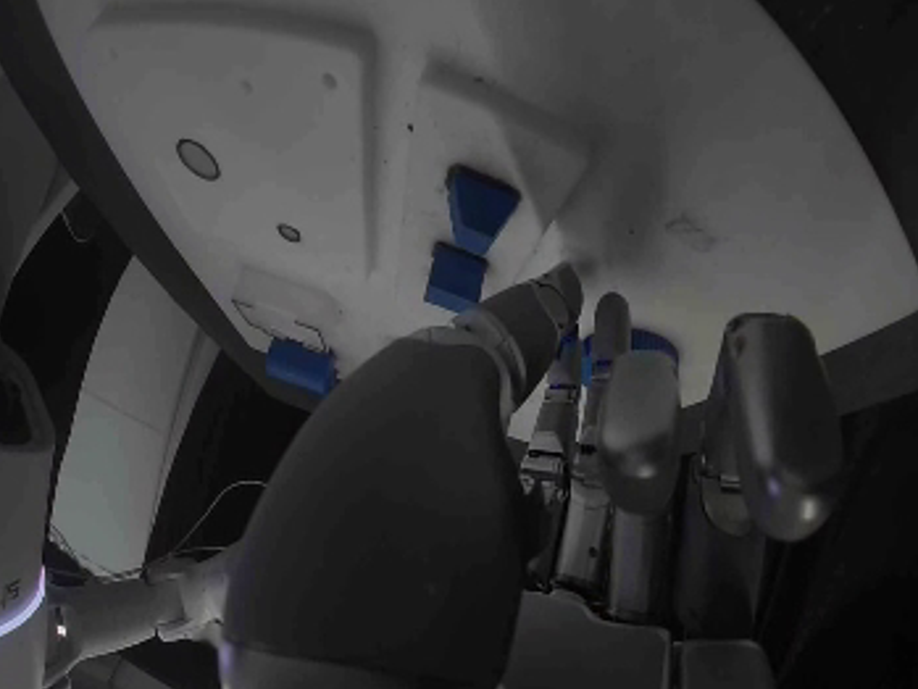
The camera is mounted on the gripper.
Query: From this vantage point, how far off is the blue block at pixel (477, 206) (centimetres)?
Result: Roughly 10.6 centimetres from the viewpoint.
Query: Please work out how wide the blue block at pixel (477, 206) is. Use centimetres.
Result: Approximately 1.7 centimetres.
